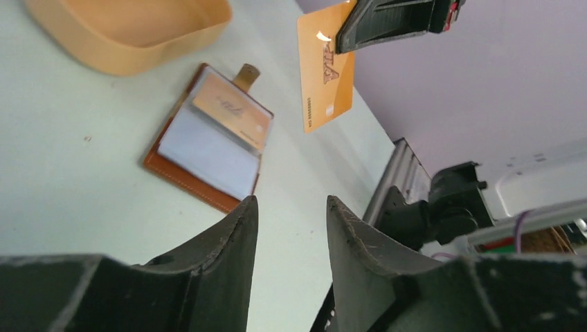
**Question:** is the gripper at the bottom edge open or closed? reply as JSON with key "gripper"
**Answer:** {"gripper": "open"}

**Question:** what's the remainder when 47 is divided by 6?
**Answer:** The remainder is 5.

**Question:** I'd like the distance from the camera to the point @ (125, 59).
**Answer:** Around 23.3 centimeters

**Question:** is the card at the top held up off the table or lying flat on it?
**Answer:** held up off the table

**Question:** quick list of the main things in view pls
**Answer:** black gripper fingers, another gripper holding an orange card, brown tray with cards, tan container, white table

